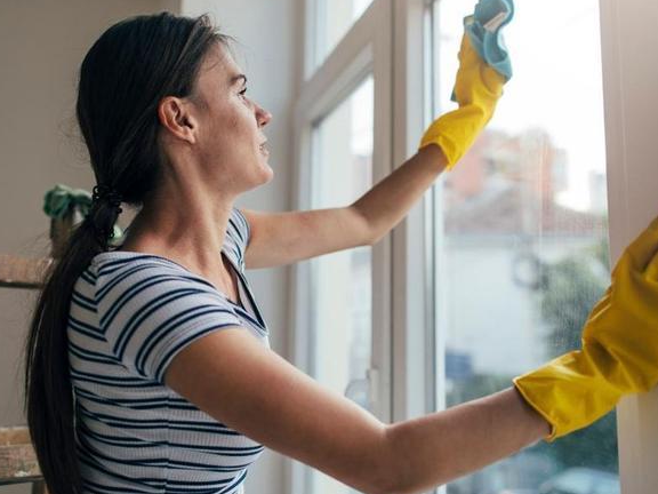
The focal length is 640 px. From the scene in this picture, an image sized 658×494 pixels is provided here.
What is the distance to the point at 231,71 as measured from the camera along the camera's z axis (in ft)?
3.39

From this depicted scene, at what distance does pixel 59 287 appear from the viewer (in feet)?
2.97

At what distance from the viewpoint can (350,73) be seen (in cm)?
168

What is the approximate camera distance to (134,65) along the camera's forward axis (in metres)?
0.94

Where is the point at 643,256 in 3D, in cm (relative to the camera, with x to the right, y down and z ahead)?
(31, 1, 64)

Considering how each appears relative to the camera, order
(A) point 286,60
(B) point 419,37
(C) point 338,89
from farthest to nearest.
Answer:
(A) point 286,60, (C) point 338,89, (B) point 419,37

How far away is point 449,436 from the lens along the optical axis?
61 cm

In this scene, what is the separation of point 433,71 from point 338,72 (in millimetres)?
409

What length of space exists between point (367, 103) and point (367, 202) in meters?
0.58

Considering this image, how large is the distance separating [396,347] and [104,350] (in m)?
0.61

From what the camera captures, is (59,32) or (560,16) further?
(59,32)

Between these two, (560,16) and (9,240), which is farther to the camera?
(9,240)

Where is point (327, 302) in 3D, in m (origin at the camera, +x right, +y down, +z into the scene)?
(-0.01, 0.17, 1.90)

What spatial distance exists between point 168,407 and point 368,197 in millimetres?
552

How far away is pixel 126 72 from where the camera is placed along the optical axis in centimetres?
94

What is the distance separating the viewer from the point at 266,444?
2.10 ft

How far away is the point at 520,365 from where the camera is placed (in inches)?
40.1

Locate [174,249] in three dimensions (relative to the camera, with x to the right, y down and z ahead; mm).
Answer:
(-230, 4, 939)

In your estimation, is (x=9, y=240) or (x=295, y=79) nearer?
(x=295, y=79)

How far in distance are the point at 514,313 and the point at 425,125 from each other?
46 centimetres

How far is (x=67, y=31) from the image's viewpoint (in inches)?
109

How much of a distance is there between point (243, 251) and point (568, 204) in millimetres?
569

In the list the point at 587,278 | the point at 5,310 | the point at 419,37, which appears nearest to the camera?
the point at 587,278
